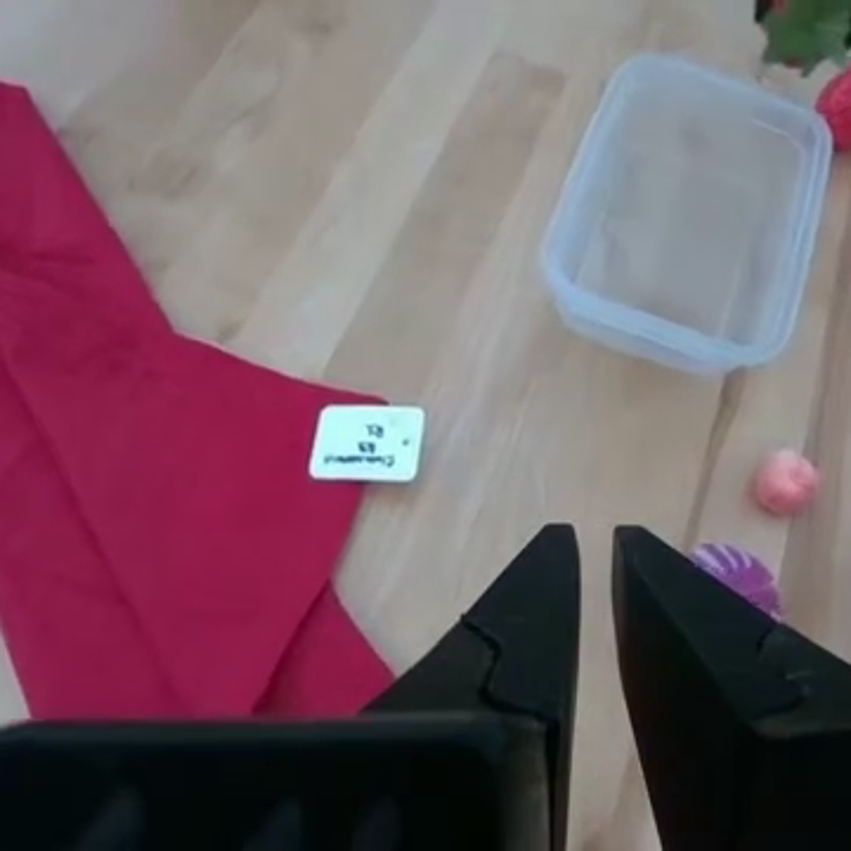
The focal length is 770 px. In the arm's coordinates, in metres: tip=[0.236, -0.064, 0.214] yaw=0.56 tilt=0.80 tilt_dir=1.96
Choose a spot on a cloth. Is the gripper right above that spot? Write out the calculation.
Cloth: pixel (159, 530)
Where the gripper would land: (460, 707)
Offset right in the picture ≈ -0.127 m
Offset up in the picture ≈ 0.067 m
Picture right, in the arm's axes = (cos(yaw), sin(yaw)) = (cos(0.56), sin(0.56)) = (0.847, 0.531)
Picture up, in the arm's axes = (-sin(yaw), cos(yaw)) = (-0.531, 0.847)
Move = offset right × picture right + offset up × picture up = -0.127 × (0.847, 0.531) + 0.067 × (-0.531, 0.847) = (-0.143, -0.011) m
New position = tip + move = (0.236, -0.064) + (-0.143, -0.011) = (0.093, -0.075) m
Distance to move = √((-0.143)² + (-0.011)²) = 0.143 m
Lined up (within 0.02 m)? 0.143 ≥ 0.02, so no
